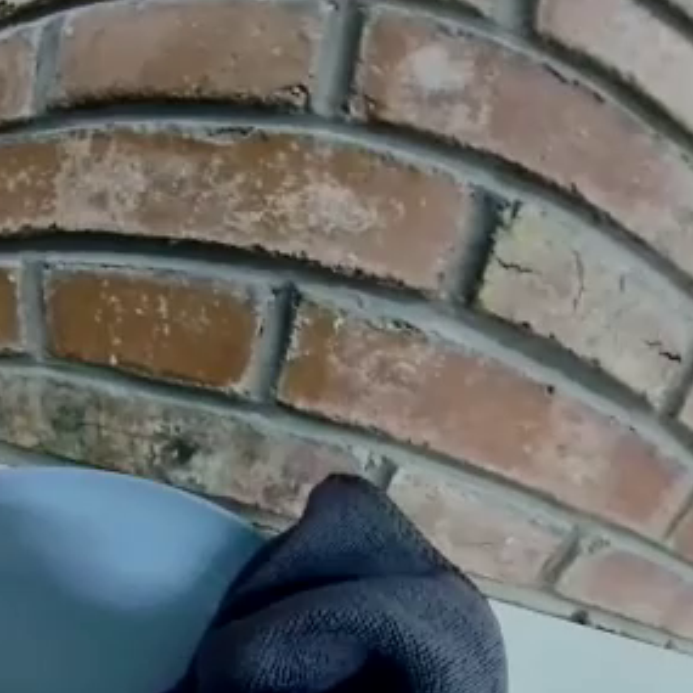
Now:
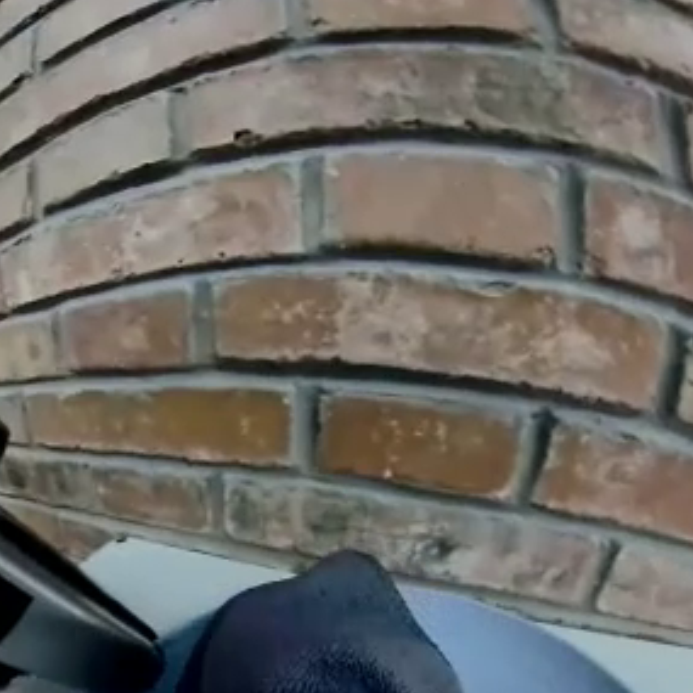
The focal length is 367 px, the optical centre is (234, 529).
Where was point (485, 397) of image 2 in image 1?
[213, 266]
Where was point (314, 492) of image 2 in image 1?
[49, 382]
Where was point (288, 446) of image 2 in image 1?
[17, 329]
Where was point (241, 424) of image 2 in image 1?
out of view
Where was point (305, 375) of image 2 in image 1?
[33, 249]
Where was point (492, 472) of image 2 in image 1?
[225, 360]
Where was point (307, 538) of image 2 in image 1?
[50, 435]
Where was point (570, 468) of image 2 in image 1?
[321, 358]
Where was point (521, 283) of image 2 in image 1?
[260, 127]
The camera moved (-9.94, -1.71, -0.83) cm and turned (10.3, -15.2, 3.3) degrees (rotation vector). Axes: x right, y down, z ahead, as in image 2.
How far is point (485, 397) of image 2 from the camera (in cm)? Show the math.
Match in image 1: (213, 266)
Lens distortion: too large to triangulate
Depth by eye ≈ 15.3 cm
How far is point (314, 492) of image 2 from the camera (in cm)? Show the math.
Match in image 1: (49, 382)
Lens distortion: too large to triangulate
Depth by eye ≈ 21.7 cm
